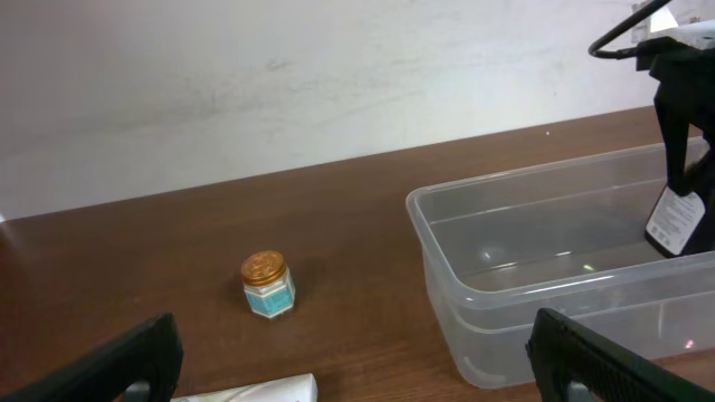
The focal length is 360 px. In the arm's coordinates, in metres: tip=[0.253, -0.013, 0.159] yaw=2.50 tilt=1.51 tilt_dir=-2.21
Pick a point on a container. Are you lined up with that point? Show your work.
Container: at (530, 232)
Spot straight below the gripper: below the image
Gap right in the image ≈ 0.142 m
Gap up in the image ≈ 0.210 m
Image right, in the arm's axes = (cos(yaw), sin(yaw)) = (cos(2.50), sin(2.50)) = (-0.801, 0.598)
Image up, in the arm's axes = (-sin(yaw), cos(yaw)) = (-0.598, -0.801)
Move = gap right * image right + gap up * image up = 0.142 * (-0.801, 0.598) + 0.210 * (-0.598, -0.801) = (-0.239, -0.083) m
Goal = tip + move = (0.253, -0.013) + (-0.239, -0.083) = (0.014, -0.096) m
Length of the move = sqrt((-0.239)^2 + (-0.083)^2) = 0.253 m
Lined up (within 0.02 m)? 0.253 >= 0.02, so no
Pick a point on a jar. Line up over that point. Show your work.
Jar: at (269, 288)
Spot straight below the gripper: below the image
Gap right in the image ≈ -0.095 m
Gap up in the image ≈ 0.171 m
Image right, in the arm's axes = (cos(yaw), sin(yaw)) = (cos(2.50), sin(2.50)) = (-0.801, 0.598)
Image up, in the arm's axes = (-sin(yaw), cos(yaw)) = (-0.598, -0.801)
Move = gap right * image right + gap up * image up = -0.095 * (-0.801, 0.598) + 0.171 * (-0.598, -0.801) = (-0.026, -0.194) m
Goal = tip + move = (0.253, -0.013) + (-0.026, -0.194) = (0.227, -0.207) m
Length of the move = sqrt((-0.026)^2 + (-0.194)^2) = 0.196 m
Lined up before the move (within 0.02 m)? 0.196 >= 0.02, so no
